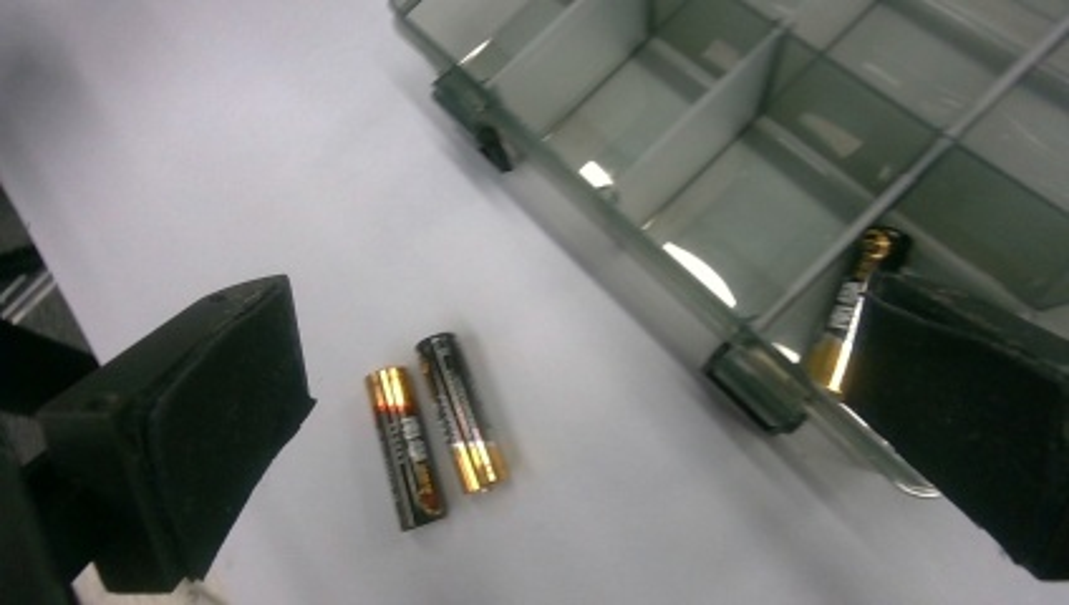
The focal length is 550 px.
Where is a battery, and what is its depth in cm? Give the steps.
Location: (394, 409)
Endpoints: (382, 369), (424, 522)
Size in the image = √((424 − 382)² + (522 − 369)²) = 159 px
Real size ≈ 4.8 cm
Depth = focal length × real size ÷ size in the image = 550 × 4.8 ÷ 159 = 16.6 cm
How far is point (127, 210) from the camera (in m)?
0.23
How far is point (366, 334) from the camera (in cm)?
19.0
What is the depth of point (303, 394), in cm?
9.0
